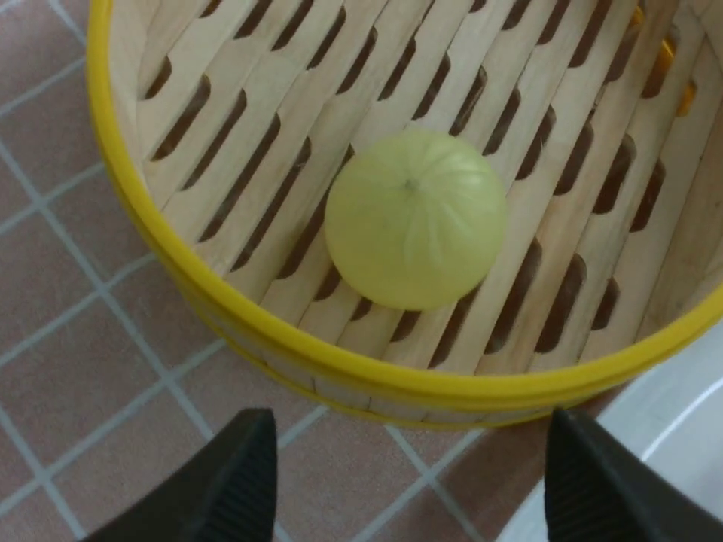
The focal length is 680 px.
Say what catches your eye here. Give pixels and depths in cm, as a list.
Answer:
- yellow bun [416, 219]: 18.9 cm

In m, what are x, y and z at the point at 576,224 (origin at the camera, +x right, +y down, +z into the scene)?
(0.073, -0.016, 0.229)

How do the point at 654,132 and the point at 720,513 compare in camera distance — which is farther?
the point at 654,132

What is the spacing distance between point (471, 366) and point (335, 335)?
4.3 centimetres

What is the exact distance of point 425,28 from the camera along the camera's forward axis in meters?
0.25

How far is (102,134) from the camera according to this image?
0.619 feet

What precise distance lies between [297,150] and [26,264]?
101 mm

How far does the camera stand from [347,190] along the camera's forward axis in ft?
0.65

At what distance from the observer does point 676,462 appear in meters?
0.22

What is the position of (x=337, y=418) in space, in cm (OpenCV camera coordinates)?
(-0.8, 5.0, 22.9)

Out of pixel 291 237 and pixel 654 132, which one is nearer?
pixel 291 237

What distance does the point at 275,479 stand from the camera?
11.6 centimetres

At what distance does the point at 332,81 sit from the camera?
24.4cm

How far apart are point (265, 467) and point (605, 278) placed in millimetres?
151

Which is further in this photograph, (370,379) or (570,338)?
(570,338)

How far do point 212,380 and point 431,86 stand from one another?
0.13m

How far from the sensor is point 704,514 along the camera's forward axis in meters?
0.08

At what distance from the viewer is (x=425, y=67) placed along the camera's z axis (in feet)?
0.81
